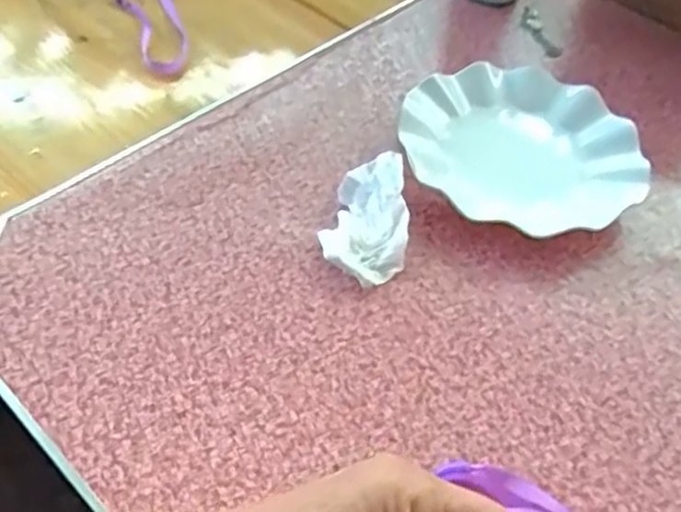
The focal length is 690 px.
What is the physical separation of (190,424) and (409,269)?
17.7 cm

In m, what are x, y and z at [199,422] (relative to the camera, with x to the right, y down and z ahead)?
(-0.080, 0.094, 0.392)

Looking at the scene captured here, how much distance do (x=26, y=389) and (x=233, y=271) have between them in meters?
0.143

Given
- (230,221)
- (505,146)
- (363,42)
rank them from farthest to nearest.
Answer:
(363,42), (505,146), (230,221)

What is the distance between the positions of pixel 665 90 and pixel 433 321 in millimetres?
344

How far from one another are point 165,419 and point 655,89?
504mm

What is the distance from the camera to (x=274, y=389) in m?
0.408

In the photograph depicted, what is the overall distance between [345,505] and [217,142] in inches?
14.09

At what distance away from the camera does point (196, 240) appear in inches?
18.76

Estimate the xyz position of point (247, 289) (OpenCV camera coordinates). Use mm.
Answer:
(-61, 22, 452)

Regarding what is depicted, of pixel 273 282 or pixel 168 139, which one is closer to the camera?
pixel 273 282

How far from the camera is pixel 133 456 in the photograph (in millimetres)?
376

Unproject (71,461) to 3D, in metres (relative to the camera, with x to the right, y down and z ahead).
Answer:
(-0.145, 0.110, 0.371)

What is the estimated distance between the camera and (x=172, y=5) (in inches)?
27.32

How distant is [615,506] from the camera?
37.9 cm

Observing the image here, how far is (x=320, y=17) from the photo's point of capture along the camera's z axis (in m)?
0.775

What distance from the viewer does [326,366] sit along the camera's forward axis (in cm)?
41.9

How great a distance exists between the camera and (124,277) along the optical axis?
0.451 metres

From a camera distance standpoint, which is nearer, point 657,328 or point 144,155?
point 657,328

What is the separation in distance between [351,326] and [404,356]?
0.127ft

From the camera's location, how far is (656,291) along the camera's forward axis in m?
0.475

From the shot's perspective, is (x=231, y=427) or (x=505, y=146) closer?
(x=231, y=427)

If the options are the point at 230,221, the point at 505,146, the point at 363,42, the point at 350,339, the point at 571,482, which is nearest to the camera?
the point at 571,482
